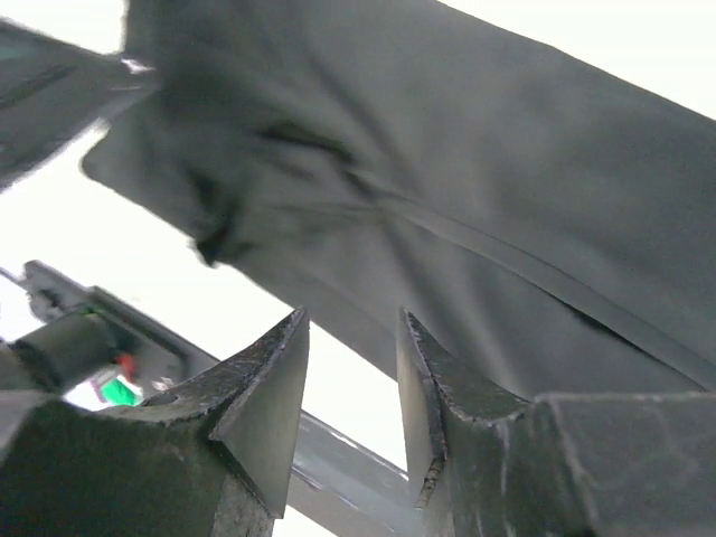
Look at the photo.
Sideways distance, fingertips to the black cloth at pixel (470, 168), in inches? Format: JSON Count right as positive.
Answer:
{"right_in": 2.3}
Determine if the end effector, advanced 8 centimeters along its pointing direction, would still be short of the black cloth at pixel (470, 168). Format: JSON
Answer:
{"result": true}
